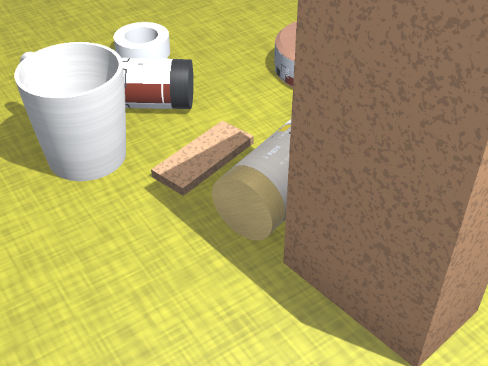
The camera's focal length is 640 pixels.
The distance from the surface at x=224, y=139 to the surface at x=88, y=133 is 111 millimeters.
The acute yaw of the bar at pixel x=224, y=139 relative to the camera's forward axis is 40°.
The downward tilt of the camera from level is 41°.
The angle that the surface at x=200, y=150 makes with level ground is 0°.
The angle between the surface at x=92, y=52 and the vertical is 3°.
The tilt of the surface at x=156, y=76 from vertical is 48°.
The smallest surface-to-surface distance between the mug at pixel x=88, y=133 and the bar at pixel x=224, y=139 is 28 millimeters.
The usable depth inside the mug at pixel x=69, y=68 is 76 millimeters.
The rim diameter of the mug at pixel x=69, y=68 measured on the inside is 69 millimeters.
